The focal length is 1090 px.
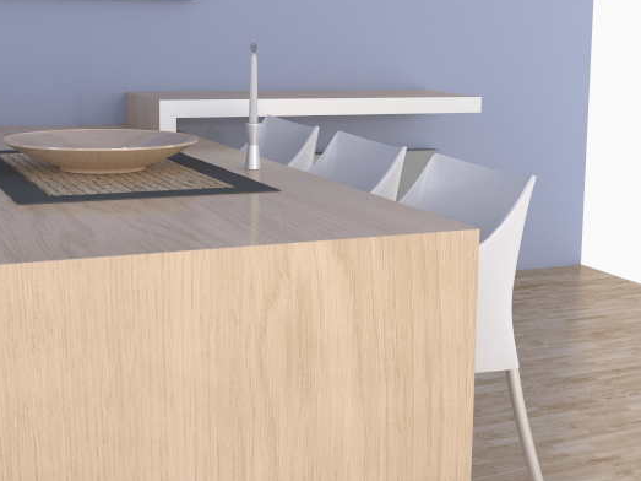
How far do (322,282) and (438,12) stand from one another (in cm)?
286

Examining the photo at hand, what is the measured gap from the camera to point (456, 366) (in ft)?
7.07

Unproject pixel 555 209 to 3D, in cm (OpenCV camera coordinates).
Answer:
(111, -15, 506)

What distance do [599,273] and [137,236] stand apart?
3.41 meters

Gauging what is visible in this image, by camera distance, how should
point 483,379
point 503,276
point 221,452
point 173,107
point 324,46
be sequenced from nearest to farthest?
point 221,452
point 503,276
point 483,379
point 173,107
point 324,46

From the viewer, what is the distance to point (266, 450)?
2.02 metres

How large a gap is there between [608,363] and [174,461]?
2.09 meters

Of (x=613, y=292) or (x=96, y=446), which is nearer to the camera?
(x=96, y=446)

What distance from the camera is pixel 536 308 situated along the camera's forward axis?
4351mm

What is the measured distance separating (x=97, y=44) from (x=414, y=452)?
2.45m

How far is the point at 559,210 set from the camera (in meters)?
5.07

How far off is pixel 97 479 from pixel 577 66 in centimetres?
365

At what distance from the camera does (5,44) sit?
3940mm

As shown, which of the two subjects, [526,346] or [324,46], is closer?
[526,346]

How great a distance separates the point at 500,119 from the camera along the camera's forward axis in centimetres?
484

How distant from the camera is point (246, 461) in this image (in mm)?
2005

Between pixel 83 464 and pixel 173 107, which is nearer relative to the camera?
pixel 83 464

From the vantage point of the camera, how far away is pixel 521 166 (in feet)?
16.2

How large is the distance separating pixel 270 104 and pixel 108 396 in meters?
2.16

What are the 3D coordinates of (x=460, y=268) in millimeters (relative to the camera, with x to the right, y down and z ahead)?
(273, 54, 2117)

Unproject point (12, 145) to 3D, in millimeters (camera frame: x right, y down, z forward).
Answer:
(-754, -235, 2701)

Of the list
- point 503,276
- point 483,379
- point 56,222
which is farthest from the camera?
point 483,379

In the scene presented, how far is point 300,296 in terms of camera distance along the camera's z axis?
1988 mm
